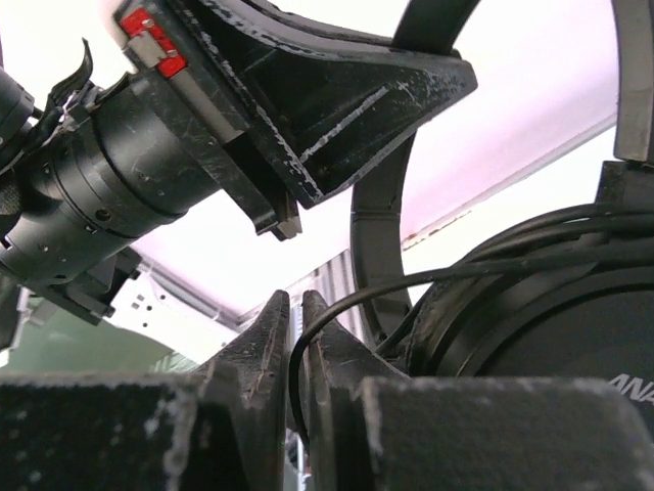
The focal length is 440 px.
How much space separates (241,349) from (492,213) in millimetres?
598

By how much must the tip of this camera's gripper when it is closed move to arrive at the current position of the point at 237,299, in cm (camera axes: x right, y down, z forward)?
(-16.9, 8.9, 72.5)

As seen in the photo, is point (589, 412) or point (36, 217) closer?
point (589, 412)

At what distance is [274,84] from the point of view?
16.0 centimetres

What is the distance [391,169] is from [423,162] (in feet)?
1.69

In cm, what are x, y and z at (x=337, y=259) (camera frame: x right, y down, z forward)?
(1.8, 2.5, 80.4)

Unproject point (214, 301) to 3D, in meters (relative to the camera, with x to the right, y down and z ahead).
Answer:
(-0.229, 0.112, 0.873)

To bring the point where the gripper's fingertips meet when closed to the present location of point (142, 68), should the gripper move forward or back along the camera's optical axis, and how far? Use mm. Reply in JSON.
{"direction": "back", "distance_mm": 21}

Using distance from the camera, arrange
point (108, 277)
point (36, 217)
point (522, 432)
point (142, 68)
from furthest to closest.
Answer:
point (108, 277) → point (36, 217) → point (142, 68) → point (522, 432)

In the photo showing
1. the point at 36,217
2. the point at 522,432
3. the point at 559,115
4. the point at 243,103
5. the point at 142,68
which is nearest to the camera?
the point at 522,432

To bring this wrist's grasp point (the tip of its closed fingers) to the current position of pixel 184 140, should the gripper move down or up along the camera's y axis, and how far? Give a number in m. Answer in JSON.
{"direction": "up", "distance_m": 0.053}

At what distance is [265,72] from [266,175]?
3.8cm

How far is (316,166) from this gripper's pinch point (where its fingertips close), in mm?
60

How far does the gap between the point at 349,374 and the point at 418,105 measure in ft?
0.44

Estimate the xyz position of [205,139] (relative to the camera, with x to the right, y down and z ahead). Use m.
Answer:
(-0.041, -0.036, 0.146)

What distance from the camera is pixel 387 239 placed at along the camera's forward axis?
0.21 m

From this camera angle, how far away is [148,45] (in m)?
0.12

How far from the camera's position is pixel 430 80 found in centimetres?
17.6

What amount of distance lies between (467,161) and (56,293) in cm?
58.7

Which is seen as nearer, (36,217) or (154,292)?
(36,217)

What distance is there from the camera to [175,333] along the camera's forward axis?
1.550 feet

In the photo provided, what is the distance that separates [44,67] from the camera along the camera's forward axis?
570mm

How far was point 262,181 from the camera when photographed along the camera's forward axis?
168 mm

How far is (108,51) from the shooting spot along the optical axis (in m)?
0.57

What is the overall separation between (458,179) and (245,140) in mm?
608

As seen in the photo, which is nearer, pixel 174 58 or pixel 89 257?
pixel 174 58

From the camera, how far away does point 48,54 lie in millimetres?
560
